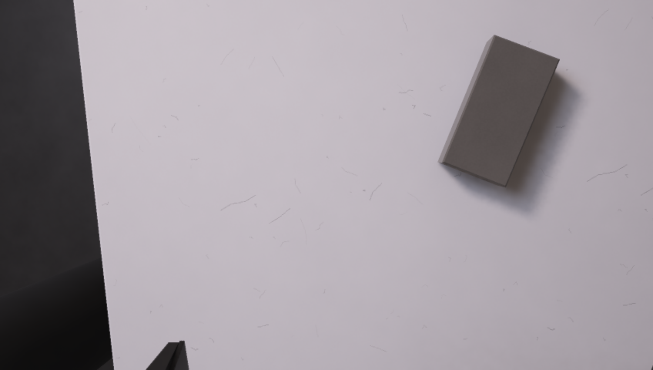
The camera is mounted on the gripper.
is point (303, 101) nearer to camera compared to point (42, 14)
Write 1 for yes and 0 for no.
=> 1
Work out how far the block at (498, 110) is from the camera's viewpoint.
=> about 9.0 in
Tell me if point (482, 309) is nearer to the camera than 4 in. Write 1 for yes and 0 for no.
=> 0
Estimate how far point (581, 5) lies from the block at (498, 110) in the physical scene.
=> about 2.6 in
